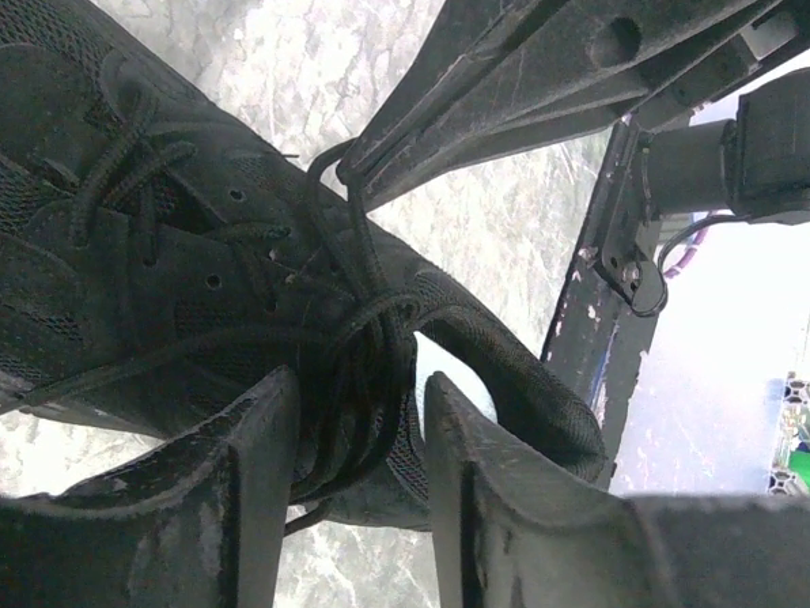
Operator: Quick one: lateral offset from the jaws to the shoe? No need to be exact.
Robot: Left by 63 millimeters.
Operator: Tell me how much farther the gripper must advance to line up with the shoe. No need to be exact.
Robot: 13 millimeters.
